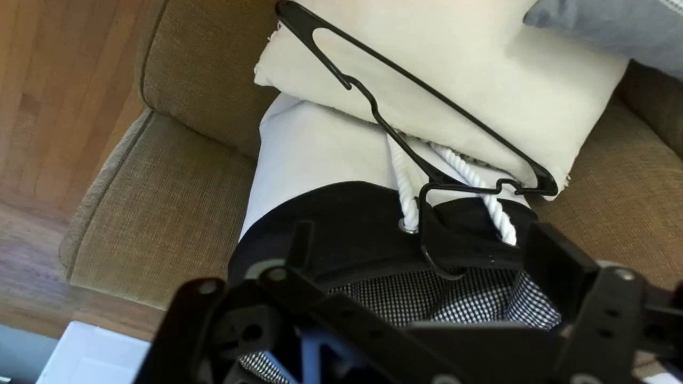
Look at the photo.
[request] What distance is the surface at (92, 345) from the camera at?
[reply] 94.7 inches
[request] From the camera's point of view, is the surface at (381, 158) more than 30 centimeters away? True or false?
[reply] true
